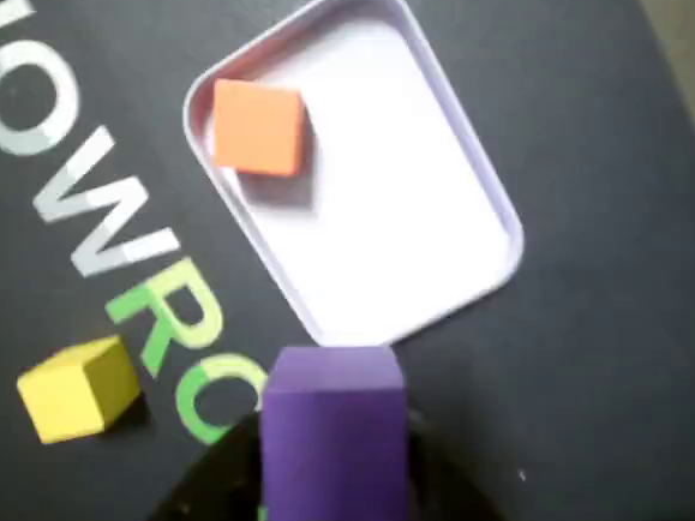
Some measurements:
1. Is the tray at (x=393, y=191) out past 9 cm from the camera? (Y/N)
Y.
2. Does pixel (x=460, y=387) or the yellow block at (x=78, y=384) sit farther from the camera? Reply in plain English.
Out of pixel (x=460, y=387) and the yellow block at (x=78, y=384), the one further from the camera is pixel (x=460, y=387).
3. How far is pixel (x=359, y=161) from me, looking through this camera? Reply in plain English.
The camera sees pixel (x=359, y=161) at a depth of 14.2 cm.
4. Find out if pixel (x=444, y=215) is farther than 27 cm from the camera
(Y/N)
N.
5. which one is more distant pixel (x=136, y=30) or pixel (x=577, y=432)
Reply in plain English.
Comparing how far pixel (x=136, y=30) and pixel (x=577, y=432) are from the camera, the farther is pixel (x=577, y=432).
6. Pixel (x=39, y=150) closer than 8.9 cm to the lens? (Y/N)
N.
